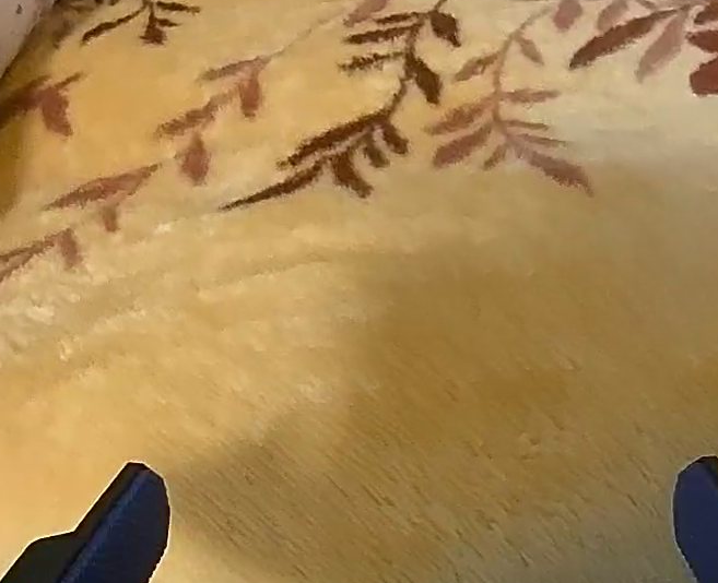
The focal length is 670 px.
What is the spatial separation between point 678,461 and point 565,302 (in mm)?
66

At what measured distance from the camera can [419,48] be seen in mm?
394

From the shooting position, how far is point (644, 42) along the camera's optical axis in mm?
379

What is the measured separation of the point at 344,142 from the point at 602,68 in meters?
0.163

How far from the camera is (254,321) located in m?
0.240

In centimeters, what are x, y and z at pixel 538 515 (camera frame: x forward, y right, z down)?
(18.1, 5.1, 6.5)

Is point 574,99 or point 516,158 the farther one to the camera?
point 574,99

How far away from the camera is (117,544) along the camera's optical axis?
9.7 centimetres

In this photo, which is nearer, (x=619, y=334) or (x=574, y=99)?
(x=619, y=334)

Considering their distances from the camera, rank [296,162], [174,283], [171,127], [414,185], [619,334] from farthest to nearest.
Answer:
[171,127], [296,162], [414,185], [174,283], [619,334]

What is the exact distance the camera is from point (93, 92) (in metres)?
0.412

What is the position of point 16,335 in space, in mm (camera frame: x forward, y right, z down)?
(253, -142, 18)

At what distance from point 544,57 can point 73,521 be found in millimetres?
348

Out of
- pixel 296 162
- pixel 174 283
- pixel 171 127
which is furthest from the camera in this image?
pixel 171 127

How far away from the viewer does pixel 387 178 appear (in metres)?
0.311

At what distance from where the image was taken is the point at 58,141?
39.4cm

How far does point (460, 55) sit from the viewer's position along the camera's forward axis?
386mm

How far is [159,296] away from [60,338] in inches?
1.72

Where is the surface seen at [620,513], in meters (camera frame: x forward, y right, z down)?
(0.178, 0.075, 0.065)

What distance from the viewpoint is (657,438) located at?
0.181 meters

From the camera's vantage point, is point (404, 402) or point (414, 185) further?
point (414, 185)

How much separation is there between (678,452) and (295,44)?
0.350 m

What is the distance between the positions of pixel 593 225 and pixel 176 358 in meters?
0.161
